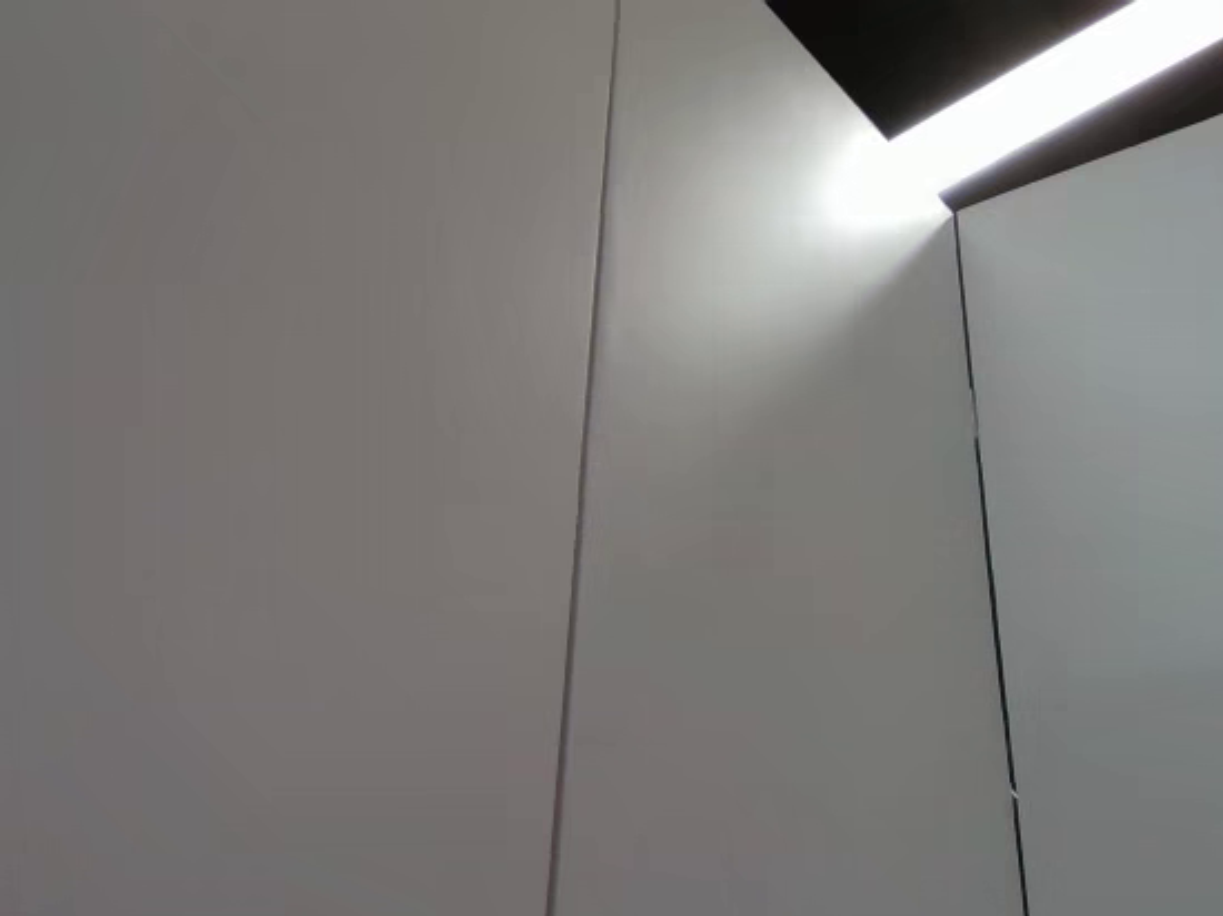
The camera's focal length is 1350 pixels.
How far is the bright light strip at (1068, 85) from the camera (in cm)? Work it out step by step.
Real span ≈ 15.1 cm
Edge pixels: (1050, 50), (1084, 113)
Span in pixels = √((1084 − 1050)² + (113 − 50)²) = 72 px
Depth = focal length × real span ÷ span in pixels = 1350 × 15.1 ÷ 72 = 283.1 cm
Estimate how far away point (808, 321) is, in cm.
86.9
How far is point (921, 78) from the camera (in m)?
2.881
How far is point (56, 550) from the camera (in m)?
0.398
